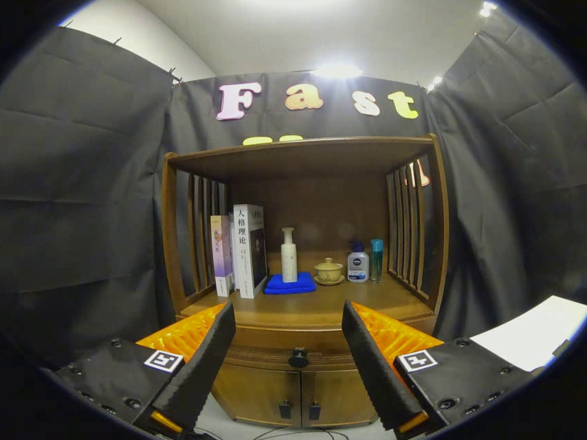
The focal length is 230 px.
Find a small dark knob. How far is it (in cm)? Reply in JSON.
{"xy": [298, 360], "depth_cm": 31.1}
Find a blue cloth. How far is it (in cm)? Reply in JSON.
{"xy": [304, 285], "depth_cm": 56.7}
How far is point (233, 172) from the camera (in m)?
0.588
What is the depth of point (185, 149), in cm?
113.2
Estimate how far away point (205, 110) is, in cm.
121.4
